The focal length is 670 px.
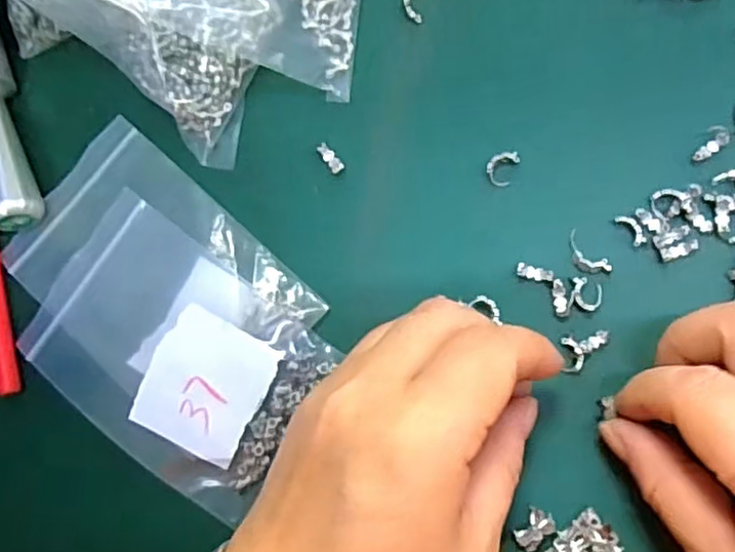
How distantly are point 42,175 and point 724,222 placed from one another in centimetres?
27.2

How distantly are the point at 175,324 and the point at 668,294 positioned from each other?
0.186m

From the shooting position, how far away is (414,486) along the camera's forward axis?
0.551ft

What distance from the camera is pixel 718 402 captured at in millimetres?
180

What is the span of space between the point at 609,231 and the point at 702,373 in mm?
72

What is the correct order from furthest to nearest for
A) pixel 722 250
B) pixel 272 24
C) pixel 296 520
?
1. pixel 272 24
2. pixel 722 250
3. pixel 296 520

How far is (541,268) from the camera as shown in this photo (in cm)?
24.7

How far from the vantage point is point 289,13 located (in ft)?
0.867

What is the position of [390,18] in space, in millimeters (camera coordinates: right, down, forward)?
(9, -103, 267)

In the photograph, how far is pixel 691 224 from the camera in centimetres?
24.0

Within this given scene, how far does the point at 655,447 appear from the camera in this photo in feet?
0.687

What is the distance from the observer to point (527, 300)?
0.811 feet

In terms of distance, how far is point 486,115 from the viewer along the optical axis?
25.9 cm

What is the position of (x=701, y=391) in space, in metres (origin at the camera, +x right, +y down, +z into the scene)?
(0.094, 0.033, 0.185)

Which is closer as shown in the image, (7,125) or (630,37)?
(630,37)

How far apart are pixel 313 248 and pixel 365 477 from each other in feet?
0.378

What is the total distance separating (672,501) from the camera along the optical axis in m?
0.202

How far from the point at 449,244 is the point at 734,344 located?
0.105 m

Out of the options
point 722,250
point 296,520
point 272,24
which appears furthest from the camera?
point 272,24

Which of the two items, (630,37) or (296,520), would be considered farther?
(630,37)

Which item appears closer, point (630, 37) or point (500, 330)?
point (500, 330)

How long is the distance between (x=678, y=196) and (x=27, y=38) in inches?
10.77

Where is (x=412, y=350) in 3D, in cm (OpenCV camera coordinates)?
(1.3, 2.1, 19.2)
